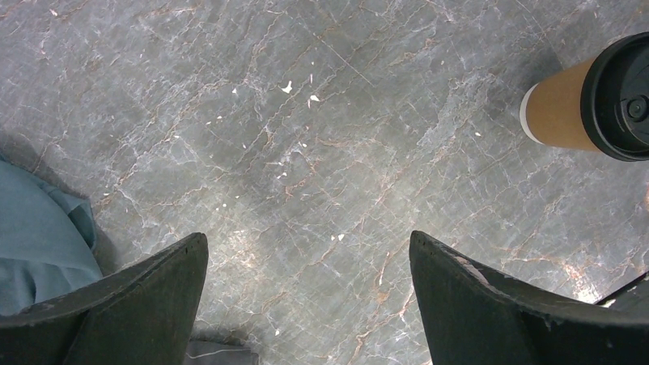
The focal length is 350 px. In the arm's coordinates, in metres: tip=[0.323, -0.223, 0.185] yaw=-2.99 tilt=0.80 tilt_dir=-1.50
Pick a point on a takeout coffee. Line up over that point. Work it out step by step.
Takeout coffee: pixel (602, 97)
Spot straight below the gripper: (292, 200)
Offset right in the picture: about 0.209 m
Offset up in the picture: about 0.078 m
Picture right, in the arm's axes = (cos(yaw), sin(yaw)) = (cos(-2.99), sin(-2.99)) = (-0.989, -0.151)
Picture up, in the arm's axes = (-sin(yaw), cos(yaw)) = (0.151, -0.989)
Move = offset right * picture right + offset up * picture up = 0.209 * (-0.989, -0.151) + 0.078 * (0.151, -0.989) = (-0.195, -0.109) m
Target = tip + move = (0.323, -0.223) + (-0.195, -0.109) = (0.128, -0.332) m
Length of the move = sqrt((-0.195)^2 + (-0.109)^2) = 0.223 m
Lined up already (within 0.02 m)? 0.223 >= 0.02, so no
